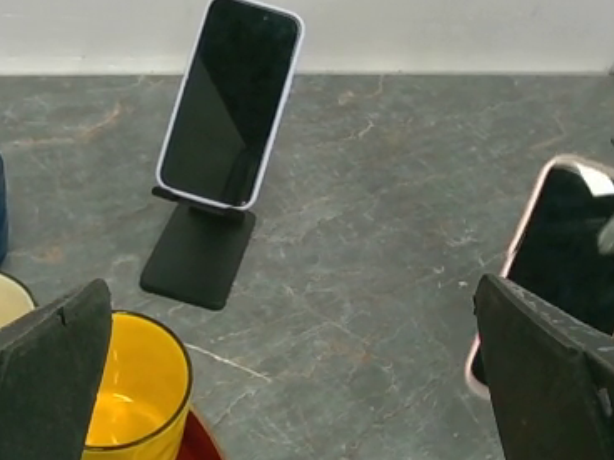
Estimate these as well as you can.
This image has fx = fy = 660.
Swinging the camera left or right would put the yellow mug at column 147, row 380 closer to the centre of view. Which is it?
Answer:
left
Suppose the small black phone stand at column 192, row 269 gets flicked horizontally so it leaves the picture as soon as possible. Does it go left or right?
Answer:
left
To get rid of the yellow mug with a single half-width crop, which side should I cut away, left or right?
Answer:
left
